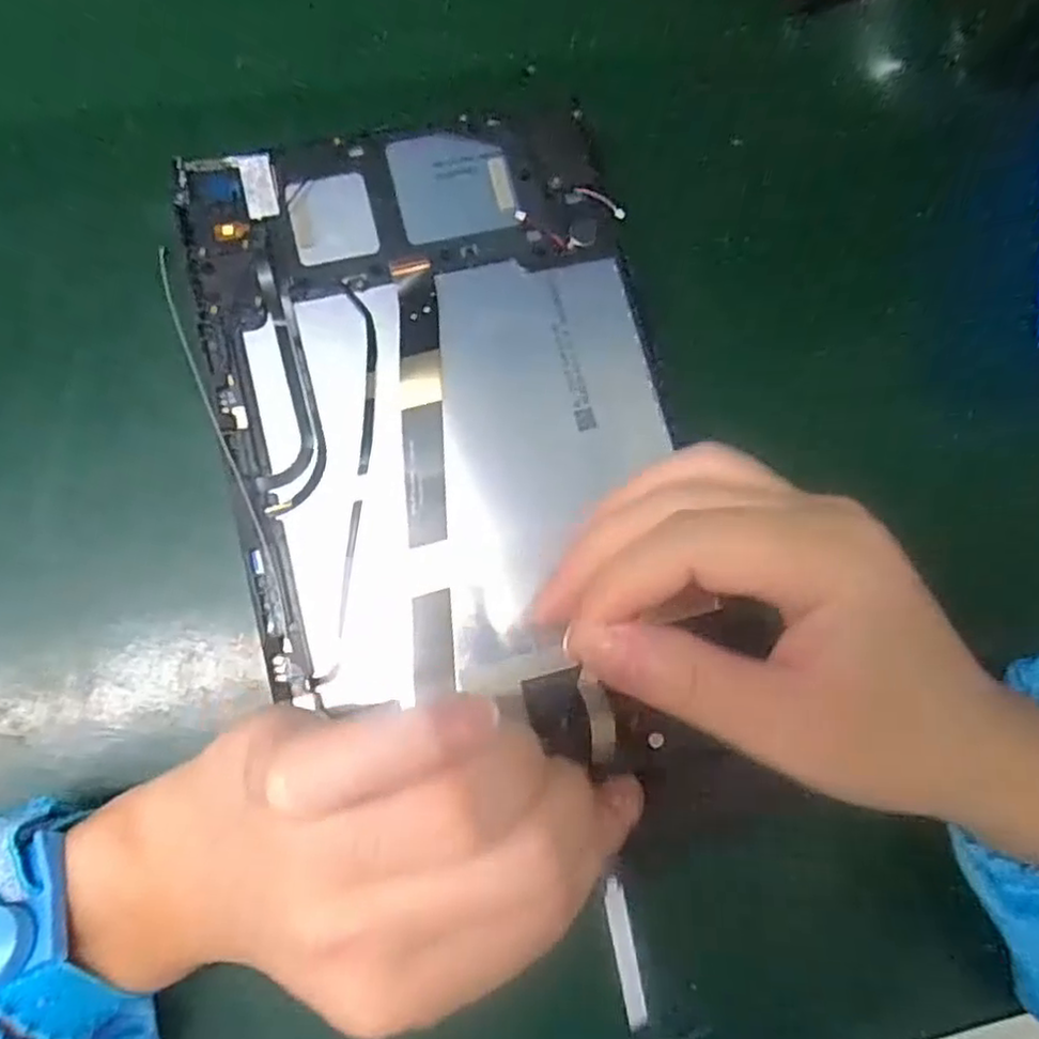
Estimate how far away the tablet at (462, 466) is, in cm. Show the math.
Opposite edges: (481, 119), (589, 762)
Actual size ≈ 22.0 cm
Apparent size = √((589 - 481)² + (762 - 119)²) = 652 px
Focal length ≈ 740 px
Distance = focal length × actual size / apparent size = 740 × 22.0 / 652 = 25.0 cm
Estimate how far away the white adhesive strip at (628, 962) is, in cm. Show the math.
Opposite edges: (609, 875), (640, 1029)
Actual size ≈ 4.3 cm
Apparent size = √((640 - 609)² + (1029 - 875)²) = 157 px
Distance = focal length × actual size / apparent size = 740 × 4.3 / 157 = 20.3 cm
